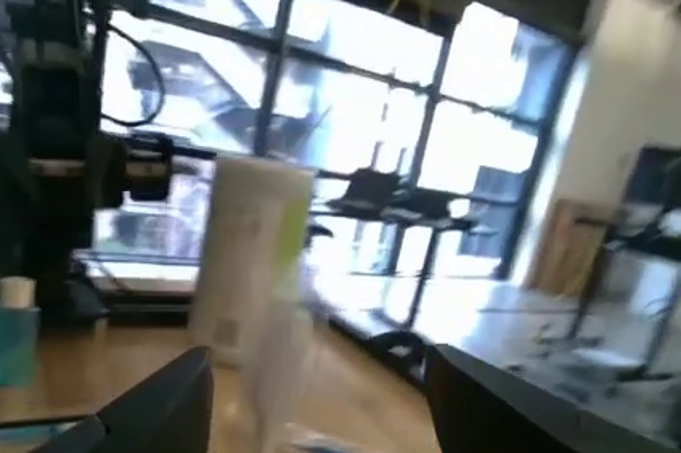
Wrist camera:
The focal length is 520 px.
In the image, the blue bottle @ (10, 333) is, relative to the white container @ (248, 249), on the left.
Vertical direction in the photo, the blue bottle @ (10, 333) to the white container @ (248, 249): up.
